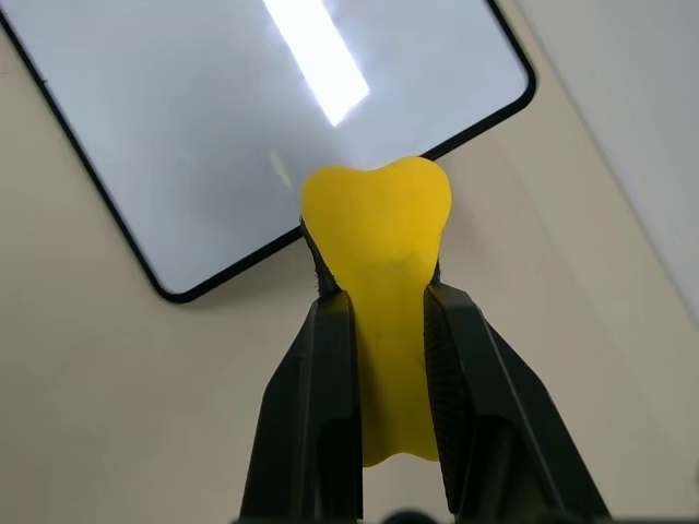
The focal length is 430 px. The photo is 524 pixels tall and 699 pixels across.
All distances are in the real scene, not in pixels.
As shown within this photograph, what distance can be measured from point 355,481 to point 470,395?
0.88 inches

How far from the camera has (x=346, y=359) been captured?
6.7cm

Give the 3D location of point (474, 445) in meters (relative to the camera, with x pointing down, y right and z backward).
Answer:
(0.027, 0.019, -0.063)

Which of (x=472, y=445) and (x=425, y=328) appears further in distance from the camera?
(x=425, y=328)

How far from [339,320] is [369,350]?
0.68 inches

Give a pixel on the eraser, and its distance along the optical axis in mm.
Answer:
(382, 274), 95 mm

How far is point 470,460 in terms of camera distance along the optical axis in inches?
2.57

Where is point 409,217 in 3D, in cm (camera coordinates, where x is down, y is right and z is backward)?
(-1.0, 1.5, -10.1)

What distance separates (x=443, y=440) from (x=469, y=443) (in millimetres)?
14

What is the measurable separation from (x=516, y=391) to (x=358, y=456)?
1.01 inches

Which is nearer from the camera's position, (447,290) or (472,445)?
(472,445)

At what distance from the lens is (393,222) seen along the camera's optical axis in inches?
3.91

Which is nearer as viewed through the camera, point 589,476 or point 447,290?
point 589,476

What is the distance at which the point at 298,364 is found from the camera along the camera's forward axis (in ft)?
0.227

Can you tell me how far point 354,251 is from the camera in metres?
0.097

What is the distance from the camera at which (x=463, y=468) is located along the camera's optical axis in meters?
0.068

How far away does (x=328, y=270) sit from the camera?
0.099 meters

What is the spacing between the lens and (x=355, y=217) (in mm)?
100
